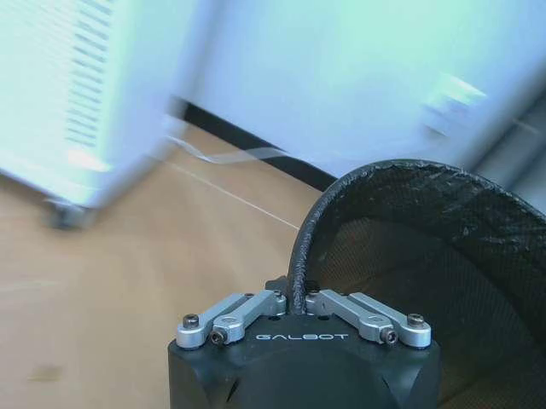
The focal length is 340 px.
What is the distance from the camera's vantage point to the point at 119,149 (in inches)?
20.67

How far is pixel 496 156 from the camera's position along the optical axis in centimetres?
73.9

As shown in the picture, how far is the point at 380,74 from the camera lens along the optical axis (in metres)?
0.826

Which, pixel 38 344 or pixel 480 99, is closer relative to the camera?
pixel 38 344

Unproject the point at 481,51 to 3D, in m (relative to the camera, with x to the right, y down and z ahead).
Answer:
(0.474, -0.360, 0.756)

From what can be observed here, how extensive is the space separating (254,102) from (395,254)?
74.0 centimetres

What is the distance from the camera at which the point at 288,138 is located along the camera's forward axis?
0.961 metres

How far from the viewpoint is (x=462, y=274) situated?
0.920 ft

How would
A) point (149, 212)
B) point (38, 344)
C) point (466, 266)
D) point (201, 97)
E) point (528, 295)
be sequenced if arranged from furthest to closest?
point (201, 97)
point (149, 212)
point (38, 344)
point (466, 266)
point (528, 295)

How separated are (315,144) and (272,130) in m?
0.128

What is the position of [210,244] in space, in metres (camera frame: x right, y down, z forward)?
(-0.126, 0.070, 0.670)

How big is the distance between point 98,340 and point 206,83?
71.6 cm

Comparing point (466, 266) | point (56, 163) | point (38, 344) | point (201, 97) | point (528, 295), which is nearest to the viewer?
point (528, 295)

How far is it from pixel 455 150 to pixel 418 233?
70.9 cm

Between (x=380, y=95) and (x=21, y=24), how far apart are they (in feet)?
2.407

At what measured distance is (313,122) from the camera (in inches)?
36.28

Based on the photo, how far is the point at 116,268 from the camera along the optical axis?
545 mm

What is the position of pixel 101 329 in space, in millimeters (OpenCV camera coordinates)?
(-241, 168, 465)

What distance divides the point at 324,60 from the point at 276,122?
0.204m

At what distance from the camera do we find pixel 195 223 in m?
0.699

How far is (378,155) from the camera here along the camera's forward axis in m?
0.931

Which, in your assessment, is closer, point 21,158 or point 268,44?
point 21,158
